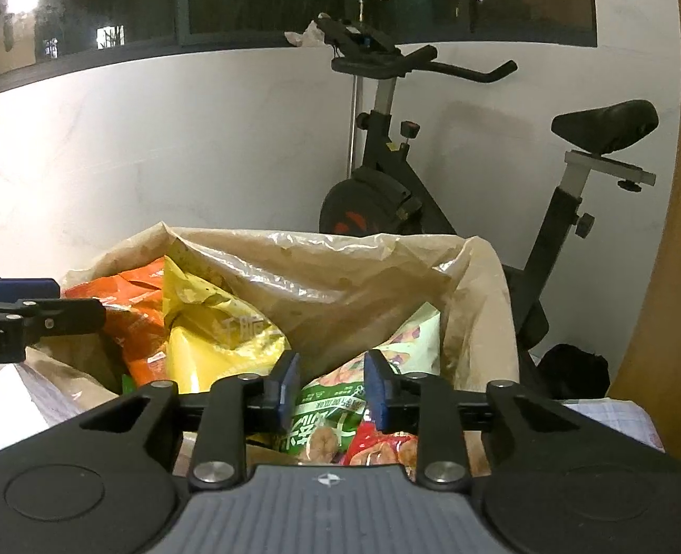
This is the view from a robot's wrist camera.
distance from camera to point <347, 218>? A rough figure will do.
About 1264 millimetres

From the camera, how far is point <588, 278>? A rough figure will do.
About 956 millimetres

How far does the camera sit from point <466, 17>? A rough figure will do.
About 1097 millimetres

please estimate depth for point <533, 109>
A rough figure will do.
About 935 millimetres

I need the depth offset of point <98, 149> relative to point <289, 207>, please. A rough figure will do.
About -472 millimetres

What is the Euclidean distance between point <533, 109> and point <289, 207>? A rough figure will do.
About 875 millimetres

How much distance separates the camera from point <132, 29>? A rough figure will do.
About 958 millimetres

